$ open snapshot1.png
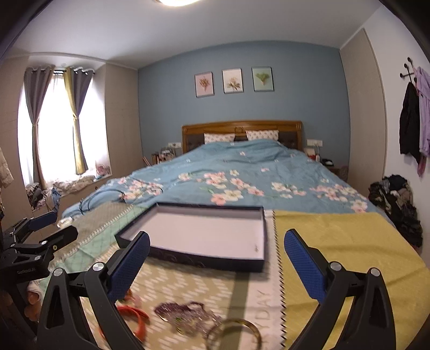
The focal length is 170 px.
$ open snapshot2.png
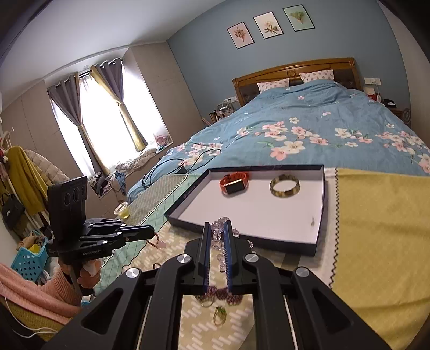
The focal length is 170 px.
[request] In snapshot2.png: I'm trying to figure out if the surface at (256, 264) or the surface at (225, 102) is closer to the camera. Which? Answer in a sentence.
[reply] Of the surface at (225, 102) and the surface at (256, 264), the one nearer the lens is the surface at (256, 264).
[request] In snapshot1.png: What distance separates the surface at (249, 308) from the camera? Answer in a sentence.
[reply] Looking through the camera, the surface at (249, 308) is about 0.17 meters away.
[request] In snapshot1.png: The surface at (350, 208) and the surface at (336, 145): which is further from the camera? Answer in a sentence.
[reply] Comparing the surface at (350, 208) with the surface at (336, 145), the object at greater depth is the surface at (336, 145).
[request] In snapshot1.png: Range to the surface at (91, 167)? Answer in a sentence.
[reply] The surface at (91, 167) lies at roughly 2.18 meters from the camera.
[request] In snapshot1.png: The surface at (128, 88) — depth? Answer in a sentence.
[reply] From the lens, the surface at (128, 88) is about 2.32 meters away.
